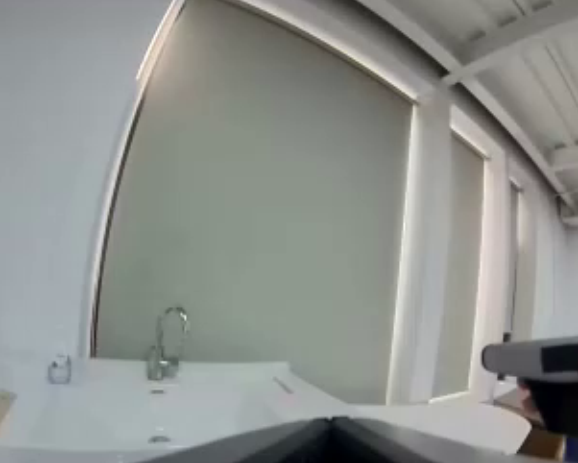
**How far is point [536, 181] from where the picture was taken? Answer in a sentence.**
Point [536, 181] has a depth from the camera of 261.9 centimetres.

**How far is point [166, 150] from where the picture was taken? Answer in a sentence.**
Point [166, 150] has a depth from the camera of 114.3 centimetres.

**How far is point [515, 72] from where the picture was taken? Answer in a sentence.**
Point [515, 72] has a depth from the camera of 173.3 centimetres.

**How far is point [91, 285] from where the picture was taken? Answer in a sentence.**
Point [91, 285] has a depth from the camera of 91.6 centimetres.

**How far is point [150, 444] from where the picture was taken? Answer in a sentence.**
Point [150, 444] has a depth from the camera of 64.2 centimetres.

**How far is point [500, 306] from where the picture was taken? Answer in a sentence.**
Point [500, 306] has a depth from the camera of 197.7 centimetres.

